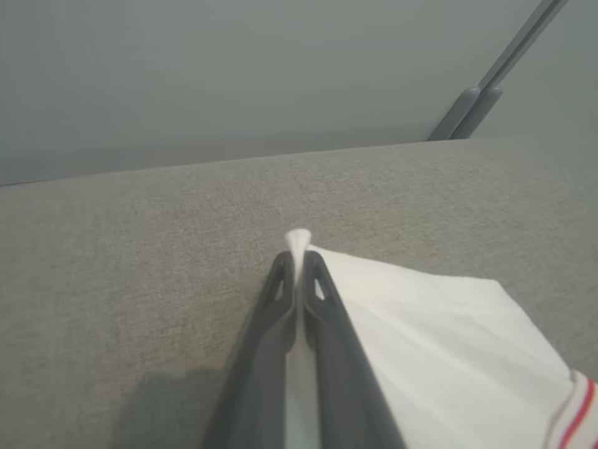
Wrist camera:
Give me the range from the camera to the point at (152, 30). 0.35 m
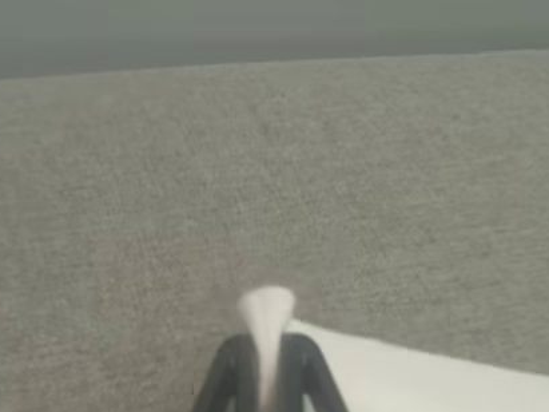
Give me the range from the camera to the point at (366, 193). 0.15 m
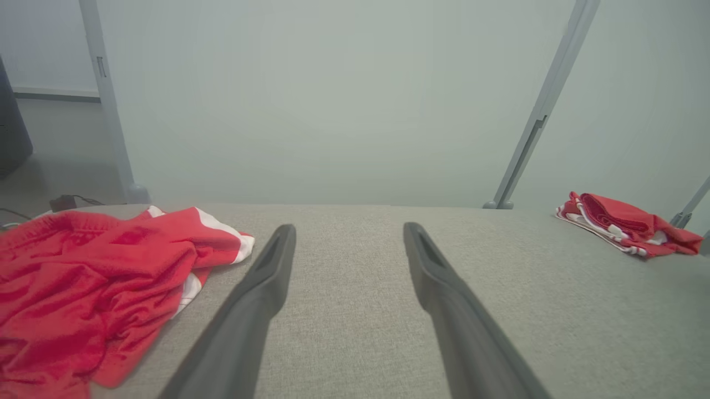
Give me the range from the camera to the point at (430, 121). 0.67 m
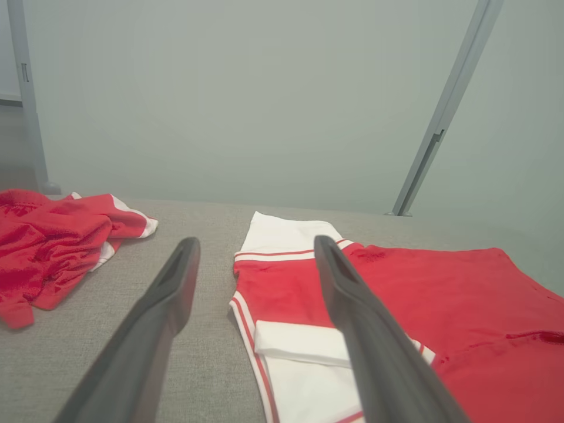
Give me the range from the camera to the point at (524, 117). 0.88 m
